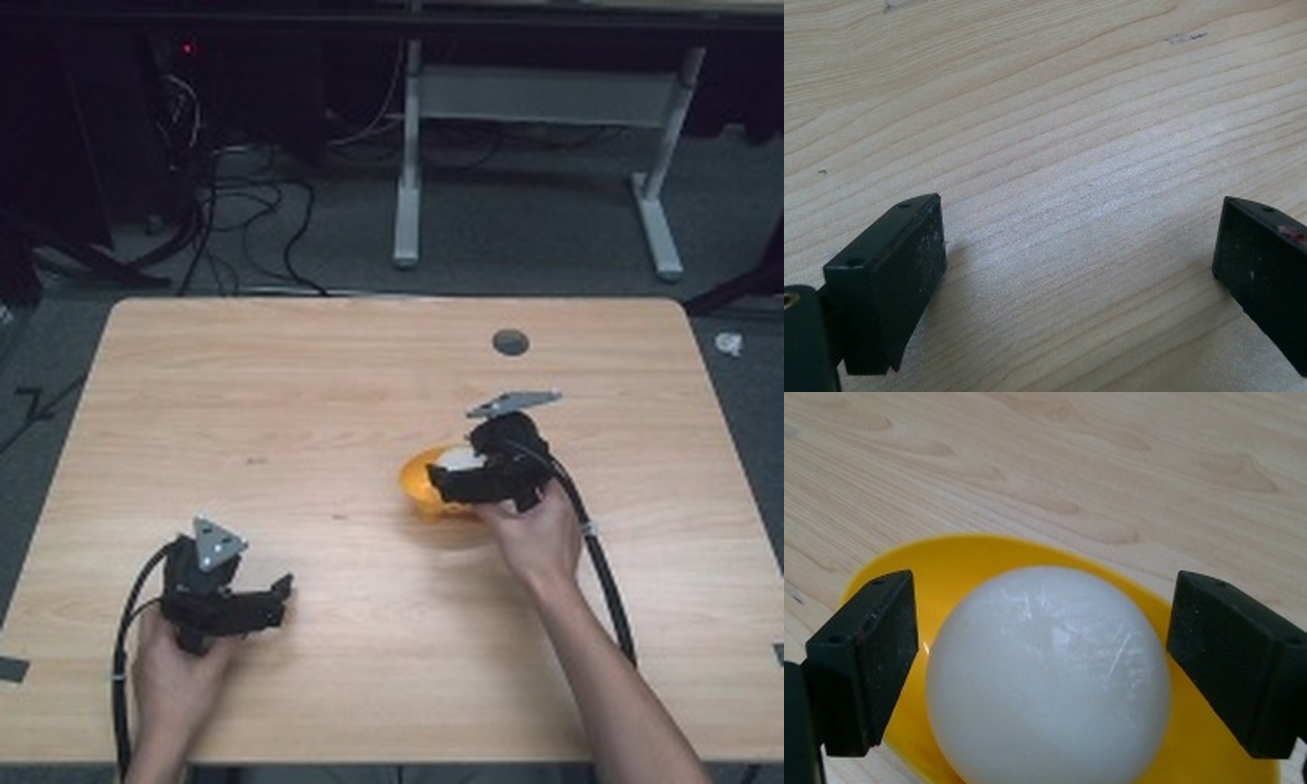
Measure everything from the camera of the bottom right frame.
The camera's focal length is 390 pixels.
How do the yellow dish at column 991, row 558 and the surface at column 1260, row 479 compare, which is closer to the camera? Answer in a sentence.
Answer:
In the depth comparison of the yellow dish at column 991, row 558 and the surface at column 1260, row 479, the closer one is the yellow dish at column 991, row 558.
From this vantage point, how far off is the surface at column 1123, row 551? Answer in a sentence.
Answer:
The camera is separated from the surface at column 1123, row 551 by 7.4 inches.
How much distance separates the camera from the surface at column 1046, row 430? Answer in a sentence.
Answer:
Measured from the camera, the surface at column 1046, row 430 is 8.9 inches away.
Depth of the surface at column 1261, row 544 from the viewer? Answer in a sentence.
Answer:
The distance between the lens and the surface at column 1261, row 544 is 7.4 inches.
What's the range from the camera to the surface at column 829, row 615? Answer in a sentence.
Answer:
The camera is separated from the surface at column 829, row 615 by 6.8 inches.
camera to the surface at column 977, row 438 distance pls
Answer in a sentence.
Answer:
The estimated depth of the surface at column 977, row 438 from the camera is 8.8 inches.
Estimate the distance from the camera to the surface at column 816, row 431. Answer in a sentence.
Answer:
The distance between the lens and the surface at column 816, row 431 is 9.0 inches.
